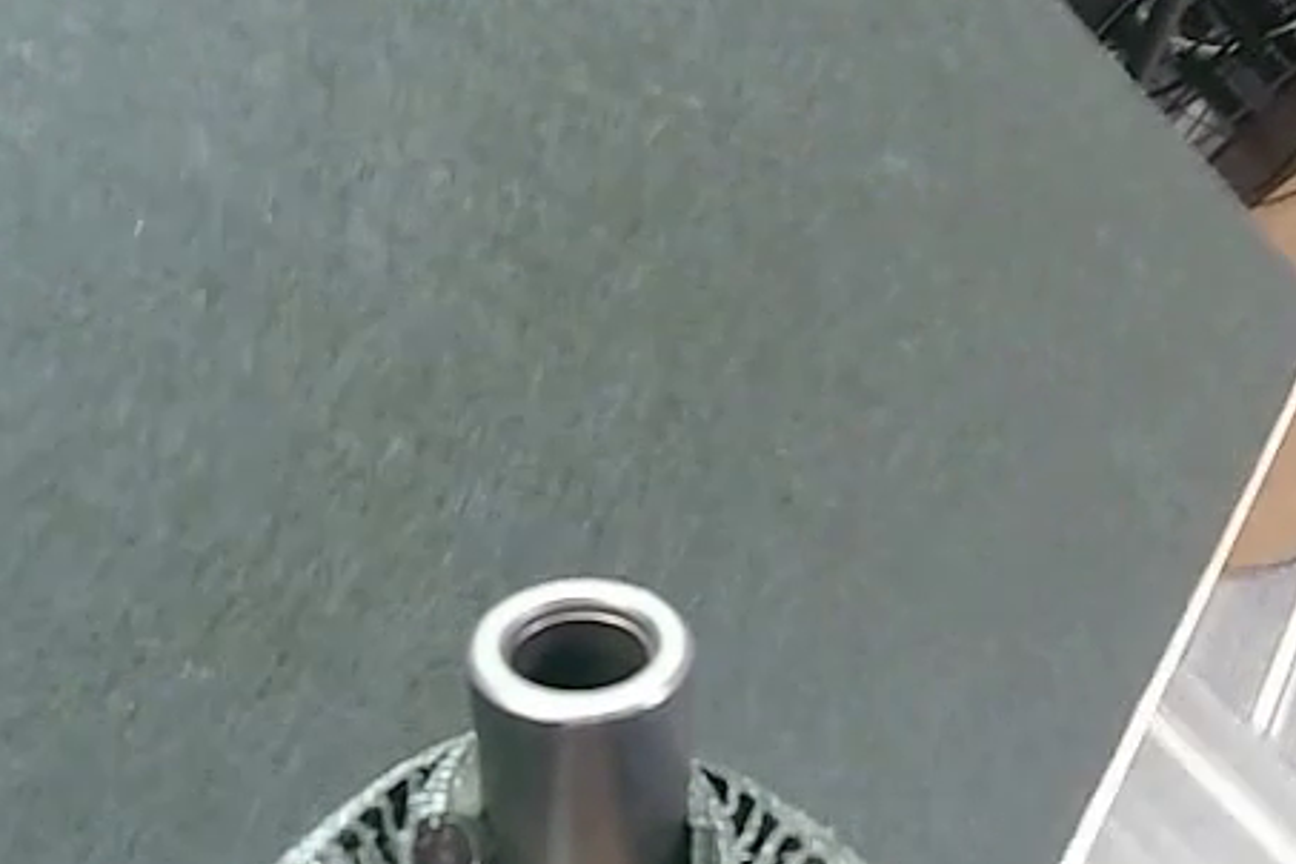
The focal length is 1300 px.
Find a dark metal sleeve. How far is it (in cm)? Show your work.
Location: (585, 791)
Edge pixels: (479, 789), (688, 789)
Apparent size = 688 - 479 = 209 px
Real size ≈ 1.8 cm
Distance = focal length × real size / apparent size = 1300 × 1.8 / 209 = 11.2 cm
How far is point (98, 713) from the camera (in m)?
0.170
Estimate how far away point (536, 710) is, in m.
0.106
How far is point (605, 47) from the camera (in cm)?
26.8
